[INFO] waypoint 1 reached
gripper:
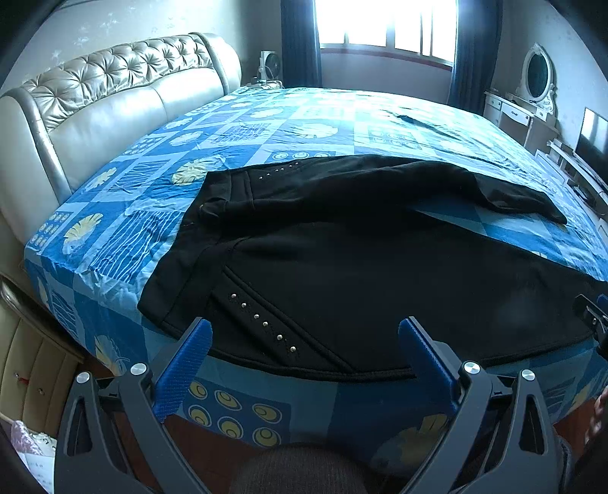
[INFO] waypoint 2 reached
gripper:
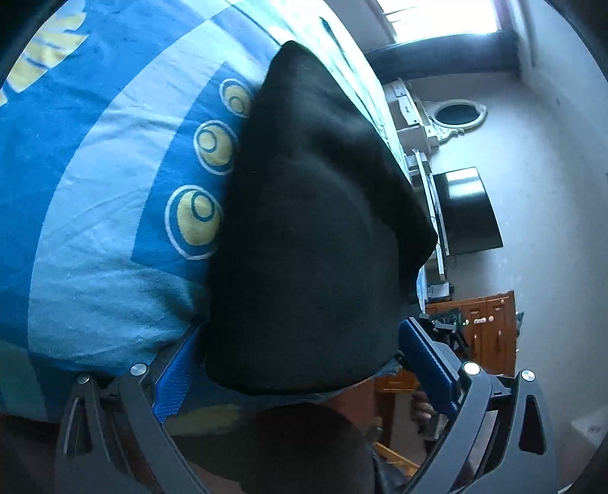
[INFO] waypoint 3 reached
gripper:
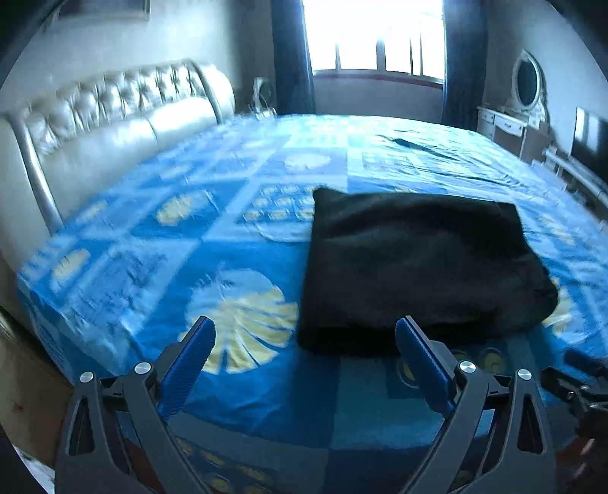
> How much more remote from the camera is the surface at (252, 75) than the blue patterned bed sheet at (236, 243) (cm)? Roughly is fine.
~201 cm.
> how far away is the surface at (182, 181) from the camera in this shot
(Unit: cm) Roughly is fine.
~56 cm.
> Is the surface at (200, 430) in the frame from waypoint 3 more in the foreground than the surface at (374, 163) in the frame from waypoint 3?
Yes.
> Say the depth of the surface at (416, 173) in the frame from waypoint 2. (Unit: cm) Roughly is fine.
~209 cm.
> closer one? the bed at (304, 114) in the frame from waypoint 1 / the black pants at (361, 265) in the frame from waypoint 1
The black pants.
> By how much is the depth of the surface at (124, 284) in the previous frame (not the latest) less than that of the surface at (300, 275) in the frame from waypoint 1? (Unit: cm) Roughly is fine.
18 cm.
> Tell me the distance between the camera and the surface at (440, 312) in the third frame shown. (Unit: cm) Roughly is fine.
~16 cm.
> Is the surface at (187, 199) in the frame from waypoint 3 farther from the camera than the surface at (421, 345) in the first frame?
Yes.
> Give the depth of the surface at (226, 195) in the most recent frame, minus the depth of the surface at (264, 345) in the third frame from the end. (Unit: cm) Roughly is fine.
25 cm.
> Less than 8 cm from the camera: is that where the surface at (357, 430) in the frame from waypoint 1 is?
No.
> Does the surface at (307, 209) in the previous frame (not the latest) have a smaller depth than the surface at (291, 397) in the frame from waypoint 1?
Yes.
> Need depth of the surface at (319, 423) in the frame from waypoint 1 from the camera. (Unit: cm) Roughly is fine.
~19 cm.
